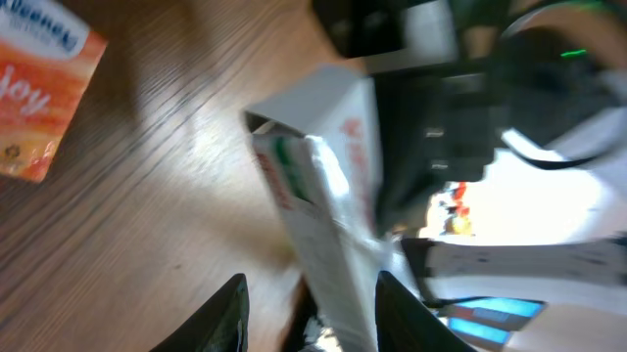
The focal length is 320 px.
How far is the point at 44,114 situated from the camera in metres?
0.14

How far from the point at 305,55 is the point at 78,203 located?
0.28 metres

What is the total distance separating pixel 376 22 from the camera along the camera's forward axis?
16.0 centimetres

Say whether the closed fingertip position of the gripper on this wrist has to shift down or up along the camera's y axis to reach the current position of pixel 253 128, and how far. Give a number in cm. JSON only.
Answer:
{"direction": "up", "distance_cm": 4.9}

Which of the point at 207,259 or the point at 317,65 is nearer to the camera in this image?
the point at 207,259

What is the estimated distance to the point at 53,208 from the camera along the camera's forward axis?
165mm

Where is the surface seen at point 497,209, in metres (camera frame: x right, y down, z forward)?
(1.435, 0.261, 2.478)

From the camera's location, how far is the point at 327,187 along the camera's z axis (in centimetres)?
9.9

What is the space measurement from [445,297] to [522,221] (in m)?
2.45

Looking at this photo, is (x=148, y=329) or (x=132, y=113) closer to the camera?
(x=132, y=113)

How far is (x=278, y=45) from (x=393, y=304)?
30.8 centimetres

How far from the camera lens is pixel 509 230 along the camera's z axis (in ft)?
8.02

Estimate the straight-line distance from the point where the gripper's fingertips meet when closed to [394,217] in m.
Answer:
0.07

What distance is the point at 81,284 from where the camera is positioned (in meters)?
0.18

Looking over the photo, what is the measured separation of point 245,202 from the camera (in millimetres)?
308

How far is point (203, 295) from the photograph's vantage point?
271 mm

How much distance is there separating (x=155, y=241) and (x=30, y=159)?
0.338ft

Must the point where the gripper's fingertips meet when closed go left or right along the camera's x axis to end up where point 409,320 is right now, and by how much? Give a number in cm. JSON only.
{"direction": "right", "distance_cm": 2.1}

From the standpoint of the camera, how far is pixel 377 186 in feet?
0.48

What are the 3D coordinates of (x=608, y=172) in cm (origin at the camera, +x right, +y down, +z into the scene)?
(21.7, -0.3, 23.2)

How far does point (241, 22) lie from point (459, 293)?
398mm

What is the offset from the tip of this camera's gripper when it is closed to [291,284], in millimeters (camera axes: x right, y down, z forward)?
(-28, 106, 317)

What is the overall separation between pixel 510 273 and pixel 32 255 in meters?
0.43

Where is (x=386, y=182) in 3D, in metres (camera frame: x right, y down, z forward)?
(0.033, 0.003, 0.145)

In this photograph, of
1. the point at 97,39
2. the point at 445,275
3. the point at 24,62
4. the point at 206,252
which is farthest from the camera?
the point at 445,275

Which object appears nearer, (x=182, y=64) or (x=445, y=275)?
(x=182, y=64)

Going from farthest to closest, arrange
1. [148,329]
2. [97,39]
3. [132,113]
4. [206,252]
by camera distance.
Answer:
[206,252] > [148,329] > [132,113] > [97,39]
